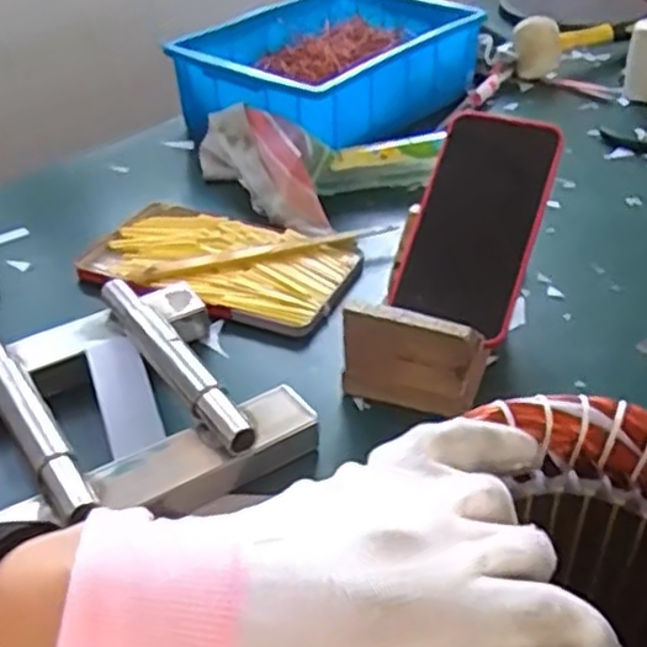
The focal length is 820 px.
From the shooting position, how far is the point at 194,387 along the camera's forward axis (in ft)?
1.527

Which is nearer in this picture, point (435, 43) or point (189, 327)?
point (189, 327)

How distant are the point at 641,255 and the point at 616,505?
399 mm

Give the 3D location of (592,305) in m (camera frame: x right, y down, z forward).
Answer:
(0.197, -0.013, 0.601)

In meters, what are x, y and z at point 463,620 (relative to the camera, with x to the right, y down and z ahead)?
(0.037, 0.078, 0.210)

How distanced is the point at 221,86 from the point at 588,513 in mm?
578

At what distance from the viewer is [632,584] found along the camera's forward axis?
306 mm

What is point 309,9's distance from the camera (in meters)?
0.937

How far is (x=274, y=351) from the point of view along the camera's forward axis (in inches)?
22.40

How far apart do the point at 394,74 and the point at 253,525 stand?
25.20 inches

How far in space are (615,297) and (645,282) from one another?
0.115ft

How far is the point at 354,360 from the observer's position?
0.508 meters

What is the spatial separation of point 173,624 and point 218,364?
35.8cm

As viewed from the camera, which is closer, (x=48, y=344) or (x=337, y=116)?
(x=48, y=344)

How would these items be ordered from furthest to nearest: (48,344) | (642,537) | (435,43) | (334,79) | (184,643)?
(435,43)
(334,79)
(48,344)
(642,537)
(184,643)

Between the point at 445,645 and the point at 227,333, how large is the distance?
0.395 metres

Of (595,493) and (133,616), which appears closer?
(133,616)

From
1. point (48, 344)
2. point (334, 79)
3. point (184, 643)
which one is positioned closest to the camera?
point (184, 643)

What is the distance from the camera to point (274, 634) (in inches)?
8.25

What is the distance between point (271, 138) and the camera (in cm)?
72.4

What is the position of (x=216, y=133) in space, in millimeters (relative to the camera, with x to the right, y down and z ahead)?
(-98, -173, 764)

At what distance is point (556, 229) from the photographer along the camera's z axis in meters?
0.687

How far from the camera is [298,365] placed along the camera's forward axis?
55.5 centimetres
